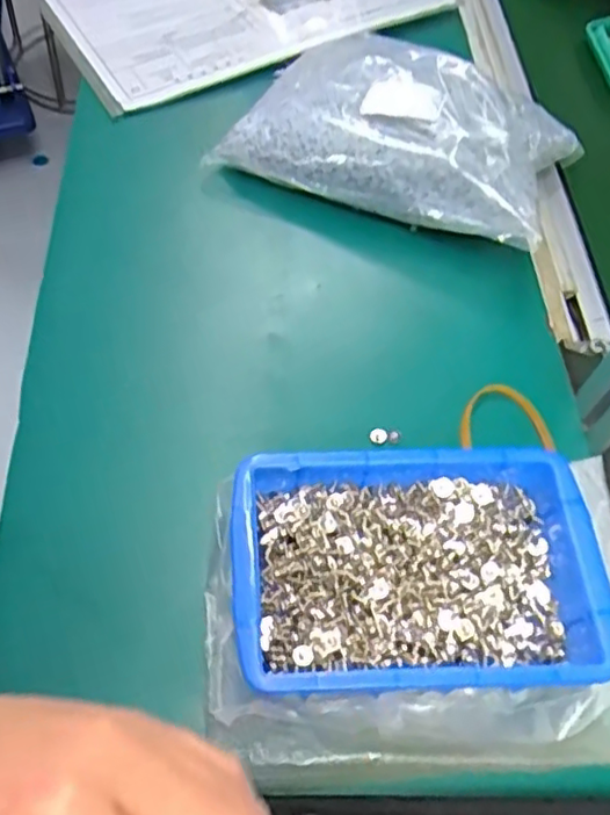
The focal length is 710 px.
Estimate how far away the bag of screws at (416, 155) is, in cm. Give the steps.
Opposite edges: (209, 150), (536, 248)
Real size ≈ 23.0 cm
Size in the image = √((536 − 209)² + (248 − 150)²) = 341 px
Depth = focal length × real size ÷ size in the image = 710 × 23.0 ÷ 341 = 47.9 cm
